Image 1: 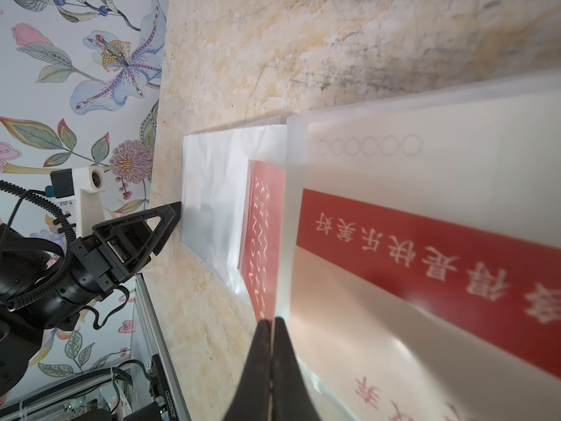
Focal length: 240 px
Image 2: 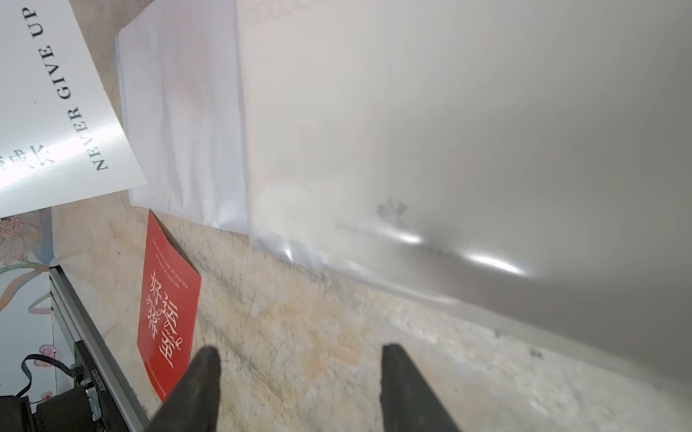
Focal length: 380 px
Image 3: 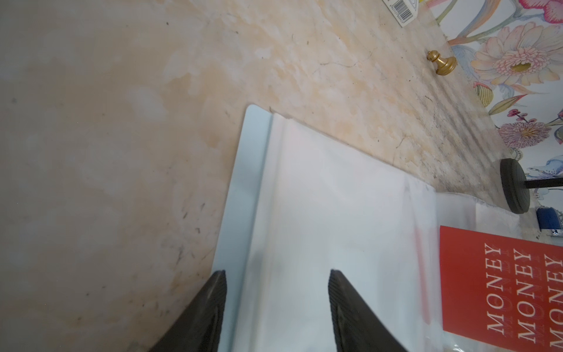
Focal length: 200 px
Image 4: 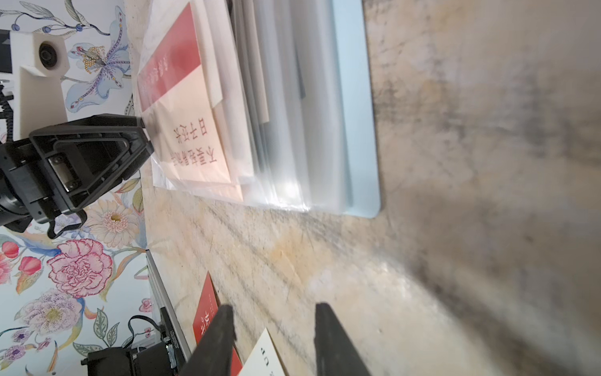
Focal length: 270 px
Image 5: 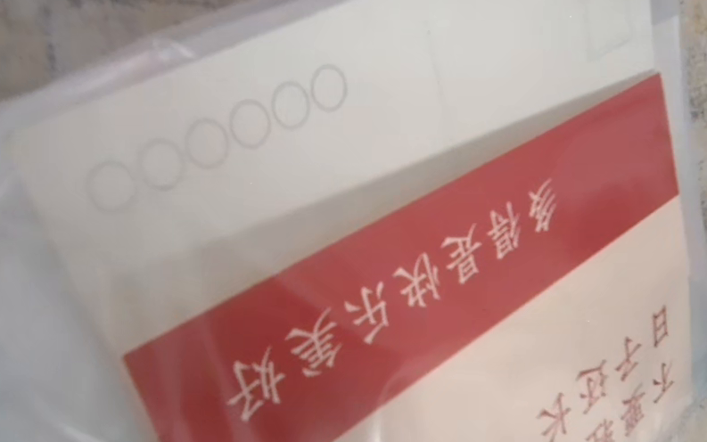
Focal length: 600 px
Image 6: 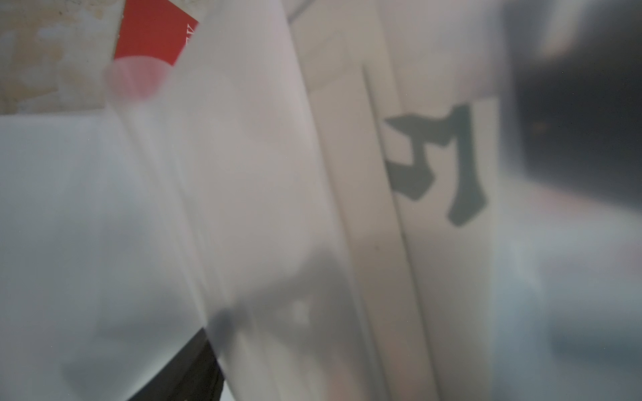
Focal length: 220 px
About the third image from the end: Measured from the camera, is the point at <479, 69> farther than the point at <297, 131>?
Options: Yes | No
No
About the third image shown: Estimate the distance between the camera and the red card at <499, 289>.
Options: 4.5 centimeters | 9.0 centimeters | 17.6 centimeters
17.6 centimeters
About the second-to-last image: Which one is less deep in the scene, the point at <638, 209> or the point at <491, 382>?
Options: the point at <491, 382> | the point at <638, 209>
the point at <491, 382>
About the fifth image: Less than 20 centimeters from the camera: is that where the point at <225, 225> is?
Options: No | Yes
Yes
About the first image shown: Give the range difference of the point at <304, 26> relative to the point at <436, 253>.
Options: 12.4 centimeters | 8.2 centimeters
8.2 centimeters
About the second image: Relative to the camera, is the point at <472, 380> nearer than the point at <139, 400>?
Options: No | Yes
Yes
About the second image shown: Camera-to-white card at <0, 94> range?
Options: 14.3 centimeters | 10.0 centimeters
14.3 centimeters
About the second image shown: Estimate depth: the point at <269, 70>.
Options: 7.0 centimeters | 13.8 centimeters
13.8 centimeters
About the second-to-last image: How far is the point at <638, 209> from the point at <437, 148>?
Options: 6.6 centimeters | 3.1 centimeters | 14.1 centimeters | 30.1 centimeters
6.6 centimeters
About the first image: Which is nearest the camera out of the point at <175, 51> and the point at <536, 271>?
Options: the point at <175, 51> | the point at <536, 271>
the point at <536, 271>
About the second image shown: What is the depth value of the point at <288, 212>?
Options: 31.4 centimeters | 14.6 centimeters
14.6 centimeters
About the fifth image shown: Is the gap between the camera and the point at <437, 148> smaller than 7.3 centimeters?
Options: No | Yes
No
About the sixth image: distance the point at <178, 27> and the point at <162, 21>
1.1 centimeters
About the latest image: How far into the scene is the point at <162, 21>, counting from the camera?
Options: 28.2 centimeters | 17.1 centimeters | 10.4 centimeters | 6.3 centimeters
17.1 centimeters
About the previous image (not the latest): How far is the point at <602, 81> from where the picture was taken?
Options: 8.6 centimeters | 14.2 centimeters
14.2 centimeters
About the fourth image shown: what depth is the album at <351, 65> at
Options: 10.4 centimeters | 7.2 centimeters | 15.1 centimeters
10.4 centimeters
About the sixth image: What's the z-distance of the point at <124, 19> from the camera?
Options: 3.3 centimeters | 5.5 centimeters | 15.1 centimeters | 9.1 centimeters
15.1 centimeters
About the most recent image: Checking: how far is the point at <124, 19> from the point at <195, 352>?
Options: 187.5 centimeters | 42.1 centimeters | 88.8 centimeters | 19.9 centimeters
19.9 centimeters
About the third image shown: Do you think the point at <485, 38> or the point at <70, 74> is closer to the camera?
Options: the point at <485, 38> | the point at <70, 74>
the point at <70, 74>
